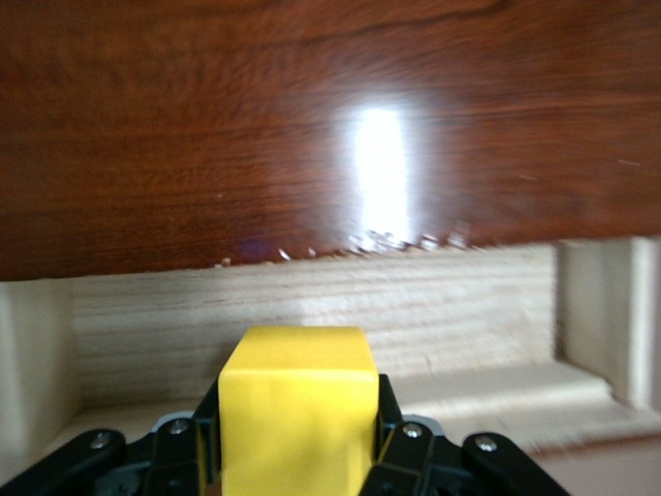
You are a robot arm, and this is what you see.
The z-distance from the camera to point (90,334) is 8.7in.
The z-distance from the camera to the yellow block at (298,408) is 5.1in.
The z-distance from the camera to point (112,381) is 8.8in.
The z-distance from the camera to point (395,154) is 5.9in.
The z-distance from the camera to point (484,174) is 6.1in.
The z-distance from the camera to point (633,198) is 6.6in.
